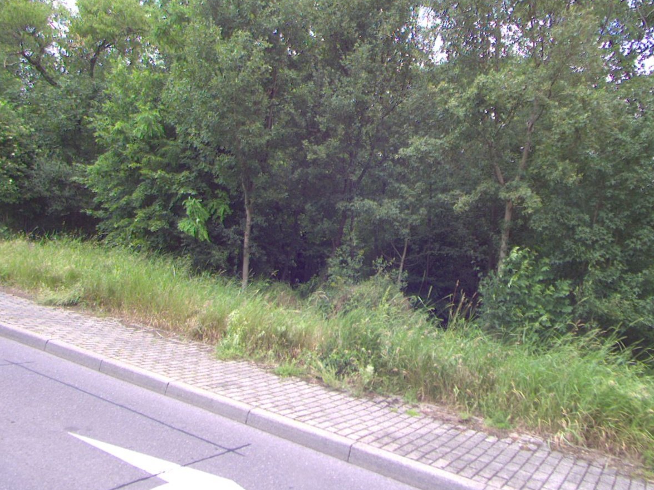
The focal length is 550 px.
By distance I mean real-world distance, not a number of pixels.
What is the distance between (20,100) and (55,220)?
3868 millimetres

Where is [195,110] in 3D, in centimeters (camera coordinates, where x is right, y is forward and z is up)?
(-305, 1297, 301)

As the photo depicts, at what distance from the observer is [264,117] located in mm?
11680

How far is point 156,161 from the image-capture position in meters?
13.7

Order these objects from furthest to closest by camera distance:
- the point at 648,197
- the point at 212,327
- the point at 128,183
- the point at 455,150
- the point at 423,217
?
the point at 128,183 > the point at 423,217 > the point at 455,150 > the point at 648,197 > the point at 212,327

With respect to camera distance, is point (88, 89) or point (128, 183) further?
point (88, 89)

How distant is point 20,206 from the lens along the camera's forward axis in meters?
18.6

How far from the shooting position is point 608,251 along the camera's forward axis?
29.0 ft

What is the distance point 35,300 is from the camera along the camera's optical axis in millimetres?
8672

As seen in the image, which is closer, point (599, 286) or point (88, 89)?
point (599, 286)

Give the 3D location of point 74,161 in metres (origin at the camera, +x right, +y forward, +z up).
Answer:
(-8.02, 17.85, 2.55)

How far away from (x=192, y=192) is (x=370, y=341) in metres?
8.40

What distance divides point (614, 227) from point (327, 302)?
5.35 metres

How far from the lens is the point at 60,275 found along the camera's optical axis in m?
8.94

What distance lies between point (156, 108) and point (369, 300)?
9.11 metres

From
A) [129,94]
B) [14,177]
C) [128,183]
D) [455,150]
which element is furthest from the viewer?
[14,177]

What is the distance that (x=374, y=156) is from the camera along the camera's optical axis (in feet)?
42.1

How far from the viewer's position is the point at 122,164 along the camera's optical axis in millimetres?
15091

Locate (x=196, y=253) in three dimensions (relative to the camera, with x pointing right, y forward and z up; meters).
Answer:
(-3.17, 13.56, -0.20)

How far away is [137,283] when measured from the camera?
8.17 metres

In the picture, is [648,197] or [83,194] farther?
[83,194]

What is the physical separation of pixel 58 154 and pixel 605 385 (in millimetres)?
17376

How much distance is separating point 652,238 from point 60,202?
16197 millimetres
